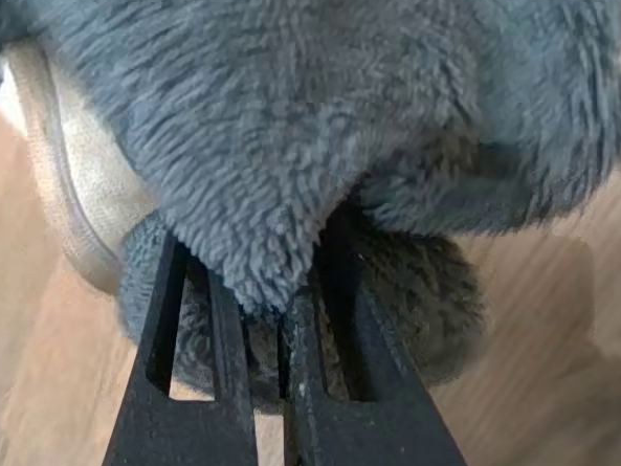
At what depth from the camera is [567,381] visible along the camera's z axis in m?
0.349

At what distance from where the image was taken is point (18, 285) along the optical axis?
64.7cm

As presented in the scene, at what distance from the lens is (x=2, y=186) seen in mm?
670

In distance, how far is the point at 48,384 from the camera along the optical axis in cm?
61.2

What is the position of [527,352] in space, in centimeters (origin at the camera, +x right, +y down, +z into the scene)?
(10.5, 6.0, 35.8)

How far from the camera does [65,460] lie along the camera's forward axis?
59.5 centimetres

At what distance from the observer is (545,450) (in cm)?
35.7

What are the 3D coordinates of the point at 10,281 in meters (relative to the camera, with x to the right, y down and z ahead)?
(-0.307, 0.051, 0.656)

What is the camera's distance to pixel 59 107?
35.1cm

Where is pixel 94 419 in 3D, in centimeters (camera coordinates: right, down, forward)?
(-18.9, 16.4, 57.1)

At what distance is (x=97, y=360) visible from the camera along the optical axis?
0.567 metres

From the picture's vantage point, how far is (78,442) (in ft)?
1.912
